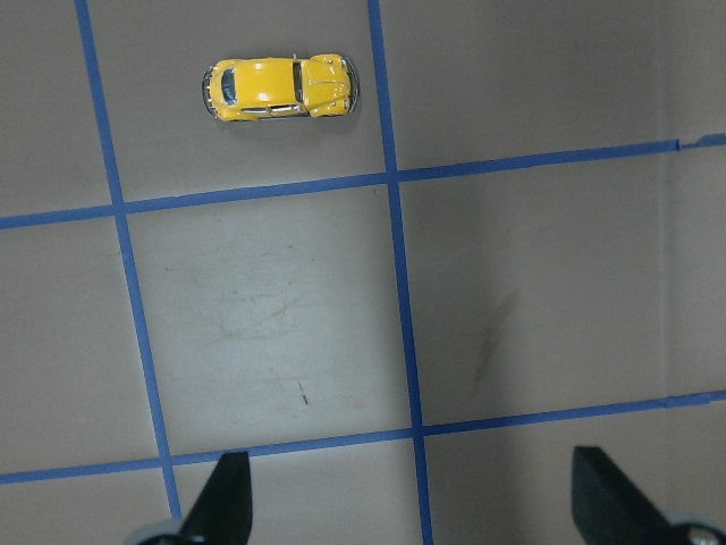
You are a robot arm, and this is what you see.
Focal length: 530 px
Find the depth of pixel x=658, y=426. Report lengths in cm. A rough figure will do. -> 50cm
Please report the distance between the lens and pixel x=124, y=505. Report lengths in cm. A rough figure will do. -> 50cm
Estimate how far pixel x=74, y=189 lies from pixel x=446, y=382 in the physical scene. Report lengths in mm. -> 369mm
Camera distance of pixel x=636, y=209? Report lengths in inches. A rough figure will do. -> 19in
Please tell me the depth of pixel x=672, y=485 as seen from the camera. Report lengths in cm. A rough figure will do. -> 52cm
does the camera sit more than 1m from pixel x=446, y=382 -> no
